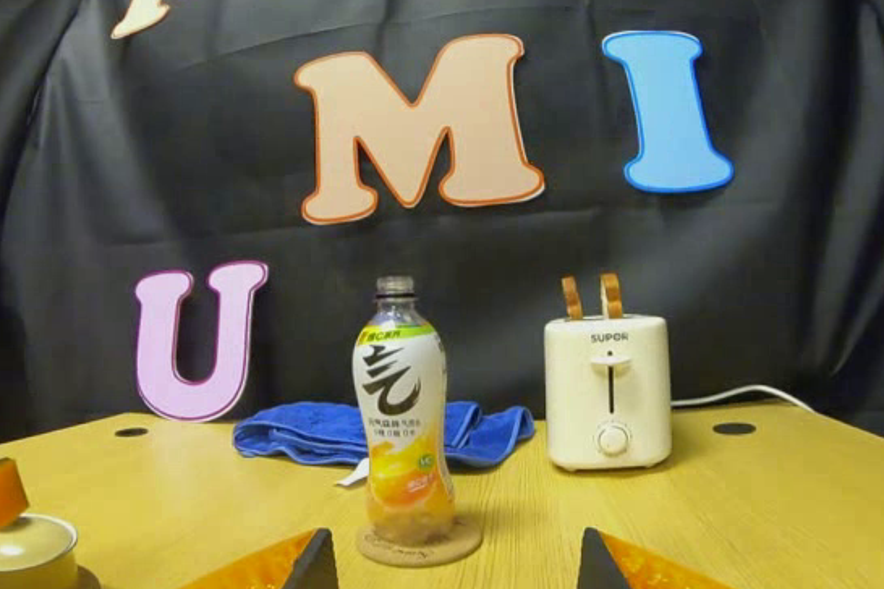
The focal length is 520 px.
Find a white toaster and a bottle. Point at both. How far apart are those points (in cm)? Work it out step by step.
White toaster: at (606, 351), depth ≈ 49.2 cm
Bottle: at (397, 356), depth ≈ 33.6 cm
Offset in the image plane ≈ 18.1 cm
Depth offset = 49.2 - 33.6 = 15.6 cm
Distance = sqrt(offset in the image plane^2 + depth offset^2) = sqrt(18.1^2 + 15.6^2) = 23.9 cm
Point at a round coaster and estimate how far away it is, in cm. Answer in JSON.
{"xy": [455, 546], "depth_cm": 34.2}
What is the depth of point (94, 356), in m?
0.84
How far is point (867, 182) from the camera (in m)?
0.66
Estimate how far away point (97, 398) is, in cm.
83.4
